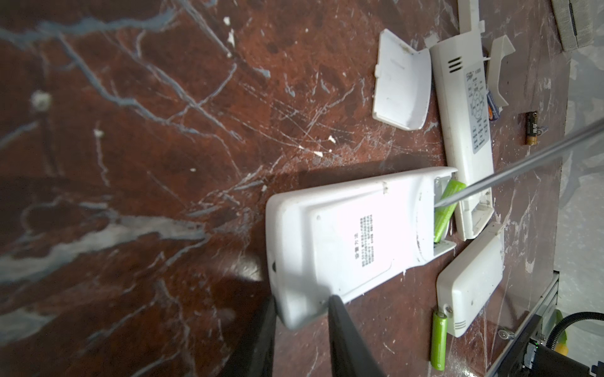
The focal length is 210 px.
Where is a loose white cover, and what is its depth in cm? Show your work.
Location: (402, 82)
Opposite edges: (397, 127), (407, 44)
Size in pixels = √((407 − 397)² + (127 − 44)²) = 84 px
Actual size ≈ 5.2 cm
Distance from the camera = focal length × actual size / size in pixels = 210 × 5.2 / 84 = 13.0 cm
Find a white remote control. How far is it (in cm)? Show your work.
Location: (343, 235)
Opposite edges: (354, 180), (373, 288)
Size in pixels = √((373 − 354)² + (288 − 180)²) = 110 px
Actual size ≈ 5.3 cm
Distance from the camera = focal length × actual size / size in pixels = 210 × 5.3 / 110 = 10.1 cm
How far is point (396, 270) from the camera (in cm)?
12.0
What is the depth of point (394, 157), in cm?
14.1
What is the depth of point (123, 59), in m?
0.07
